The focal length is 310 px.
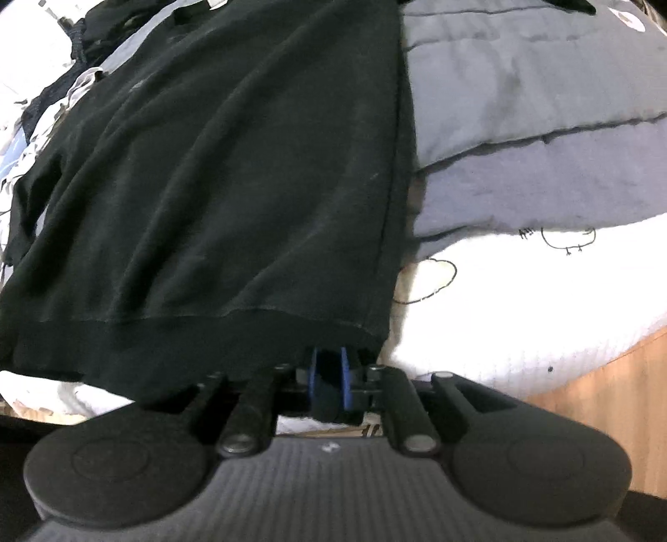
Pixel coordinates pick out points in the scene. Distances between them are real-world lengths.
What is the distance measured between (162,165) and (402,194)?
0.671 feet

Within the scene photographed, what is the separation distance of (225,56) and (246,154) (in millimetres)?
143

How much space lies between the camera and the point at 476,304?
0.577 feet

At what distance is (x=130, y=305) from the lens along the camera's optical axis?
21.7 centimetres

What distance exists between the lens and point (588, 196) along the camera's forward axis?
0.510ft

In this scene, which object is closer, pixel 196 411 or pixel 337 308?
pixel 196 411

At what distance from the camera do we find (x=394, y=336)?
18.6 cm

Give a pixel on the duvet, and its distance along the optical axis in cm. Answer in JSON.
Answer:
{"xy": [542, 104], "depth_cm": 16.4}

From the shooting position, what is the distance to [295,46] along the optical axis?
0.211m

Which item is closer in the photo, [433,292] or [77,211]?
[433,292]

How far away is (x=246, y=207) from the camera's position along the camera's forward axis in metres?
0.202

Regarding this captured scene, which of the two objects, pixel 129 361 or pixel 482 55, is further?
pixel 129 361

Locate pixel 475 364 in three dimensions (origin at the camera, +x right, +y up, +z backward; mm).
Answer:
(90, -52, -173)

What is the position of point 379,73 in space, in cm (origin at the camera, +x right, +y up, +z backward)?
(3.6, 14.9, -18.7)

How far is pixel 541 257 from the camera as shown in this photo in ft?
0.546

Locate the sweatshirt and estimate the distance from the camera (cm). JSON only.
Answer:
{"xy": [229, 166], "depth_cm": 21.0}

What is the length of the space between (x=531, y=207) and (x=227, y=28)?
332mm

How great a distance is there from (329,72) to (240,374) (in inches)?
8.92

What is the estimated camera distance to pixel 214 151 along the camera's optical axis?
21.3 centimetres
